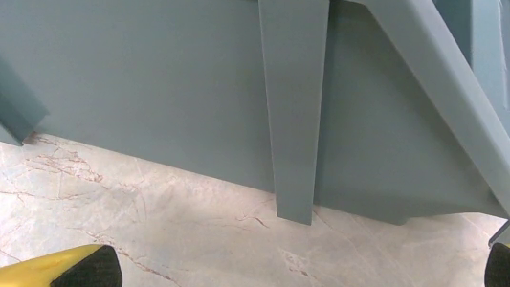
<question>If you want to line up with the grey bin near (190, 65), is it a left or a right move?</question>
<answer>left</answer>
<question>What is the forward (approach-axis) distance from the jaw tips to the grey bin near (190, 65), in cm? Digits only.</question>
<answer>3.4</answer>
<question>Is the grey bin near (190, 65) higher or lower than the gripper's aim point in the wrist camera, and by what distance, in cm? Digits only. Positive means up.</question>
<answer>4.1</answer>
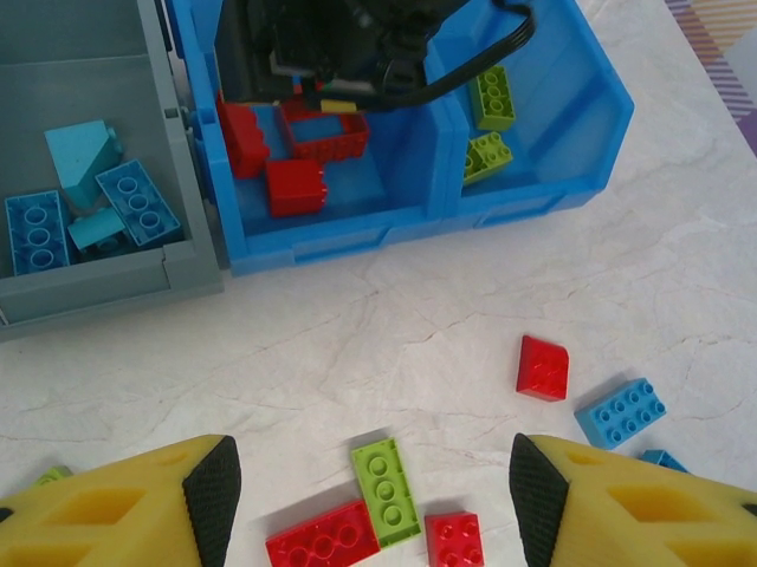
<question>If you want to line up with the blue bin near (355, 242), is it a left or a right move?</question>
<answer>left</answer>
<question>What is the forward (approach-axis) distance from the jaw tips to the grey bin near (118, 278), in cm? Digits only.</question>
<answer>18.0</answer>
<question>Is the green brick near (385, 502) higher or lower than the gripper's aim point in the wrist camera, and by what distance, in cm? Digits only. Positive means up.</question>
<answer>-19.1</answer>
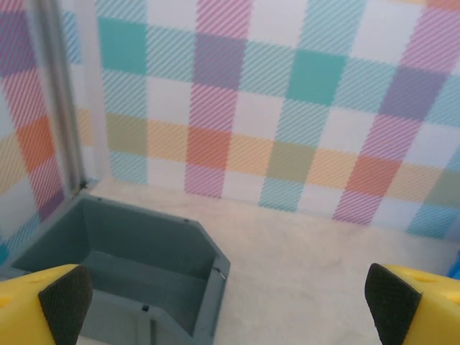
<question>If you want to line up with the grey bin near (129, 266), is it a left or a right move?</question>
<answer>left</answer>
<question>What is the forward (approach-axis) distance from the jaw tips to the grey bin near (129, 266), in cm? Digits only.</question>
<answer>28.3</answer>
